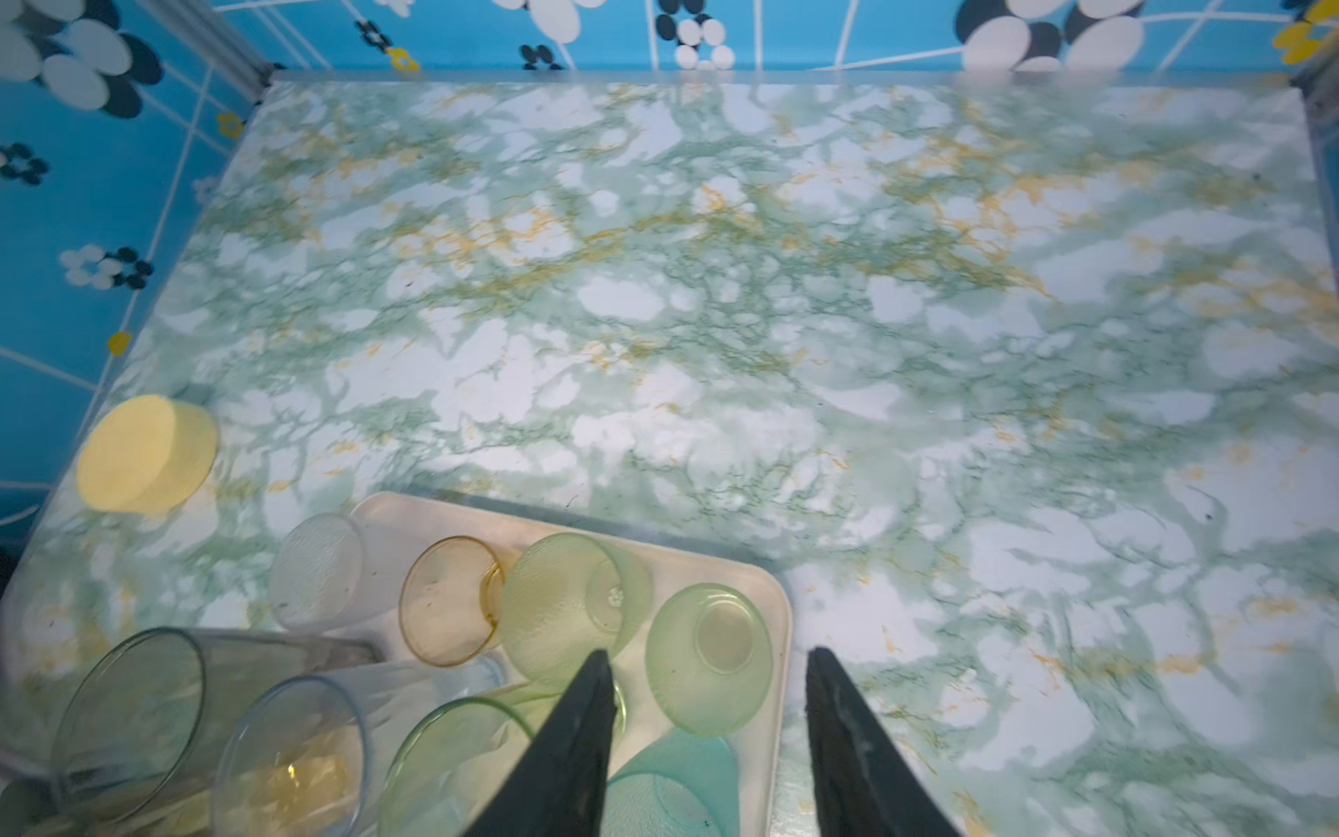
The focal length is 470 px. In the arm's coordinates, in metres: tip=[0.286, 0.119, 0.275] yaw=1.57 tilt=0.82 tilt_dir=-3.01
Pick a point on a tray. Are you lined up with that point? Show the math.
Tray: pixel (425, 521)
Spot straight below the gripper: (745, 615)
Error right in the image: about -0.275 m
Error up in the image: about 0.064 m
Image right, in the arm's axes = (cos(yaw), sin(yaw)) = (cos(1.57), sin(1.57)) = (0.001, 1.000)
Image up, in the arm's axes = (-sin(yaw), cos(yaw)) = (-1.000, 0.001)
Move = error right * image right + error up * image up = -0.275 * (0.001, 1.000) + 0.064 * (-1.000, 0.001) = (-0.064, -0.275) m
Target = tip + move = (0.286, 0.119) + (-0.064, -0.275) = (0.222, -0.156) m
Length of the move = sqrt((-0.064)^2 + (-0.275)^2) = 0.282 m
Lined up (within 0.02 m)? 0.282 >= 0.02, so no
